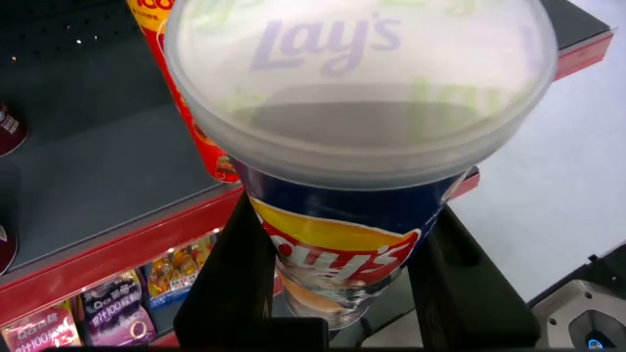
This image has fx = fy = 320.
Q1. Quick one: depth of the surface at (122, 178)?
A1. 32.6 centimeters

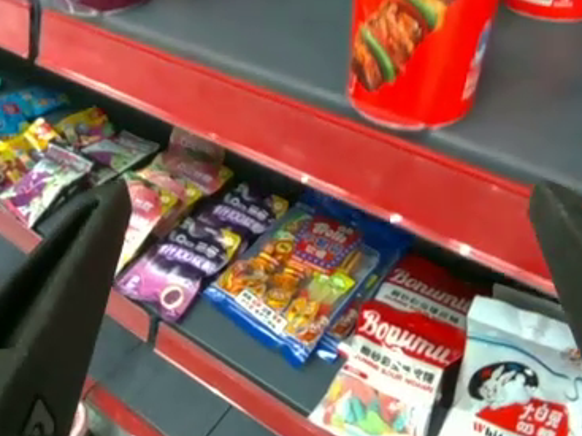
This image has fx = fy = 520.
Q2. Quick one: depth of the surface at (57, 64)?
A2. 37.1 centimeters

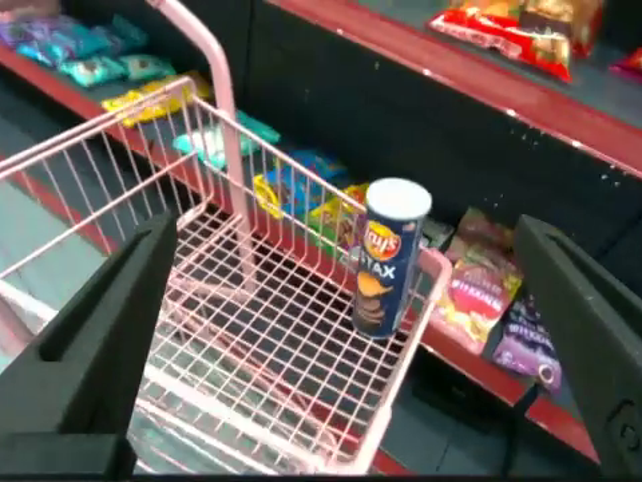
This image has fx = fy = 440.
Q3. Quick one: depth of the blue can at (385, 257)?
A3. 48.4 centimeters

